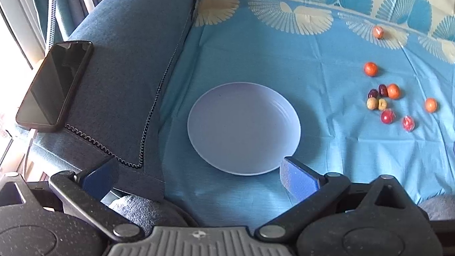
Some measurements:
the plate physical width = 194 millimeters.
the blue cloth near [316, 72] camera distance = 524 millimeters.
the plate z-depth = 427 millimeters.
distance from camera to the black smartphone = 268 millimeters.
